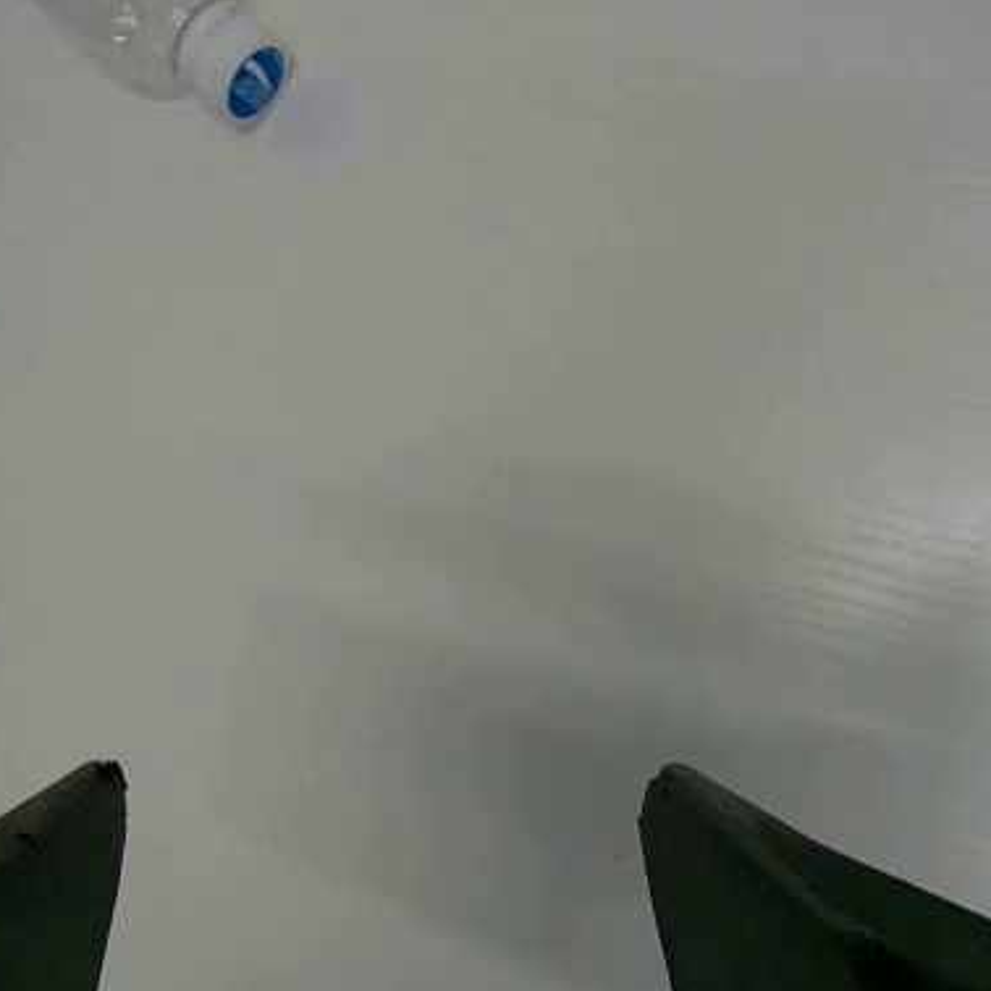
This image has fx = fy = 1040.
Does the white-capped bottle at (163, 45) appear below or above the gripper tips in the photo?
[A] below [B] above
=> B
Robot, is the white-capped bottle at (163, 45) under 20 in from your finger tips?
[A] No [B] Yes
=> B
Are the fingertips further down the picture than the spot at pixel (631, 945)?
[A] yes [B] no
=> B
